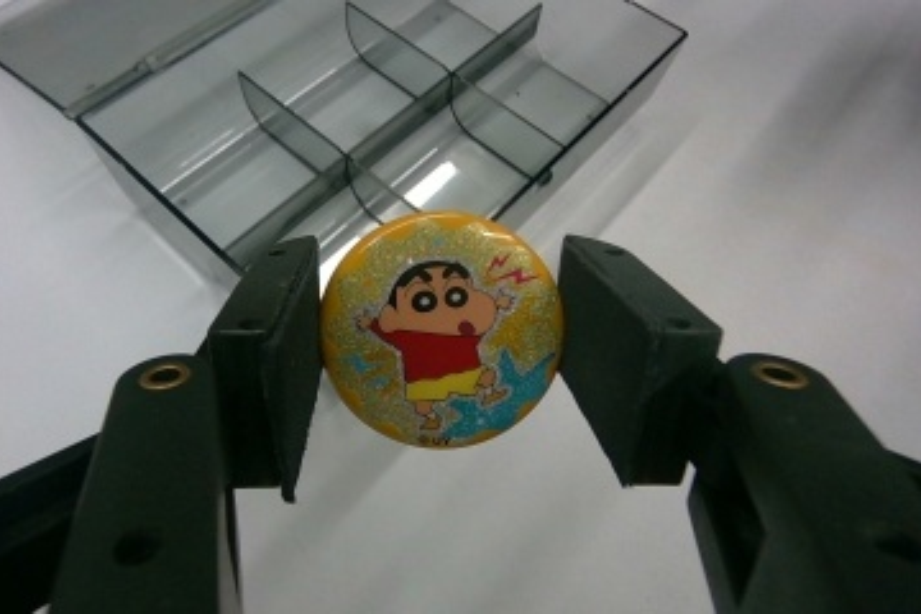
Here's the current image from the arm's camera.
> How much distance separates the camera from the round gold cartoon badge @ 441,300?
8.9 centimetres.
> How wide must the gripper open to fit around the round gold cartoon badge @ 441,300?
3.9 centimetres.
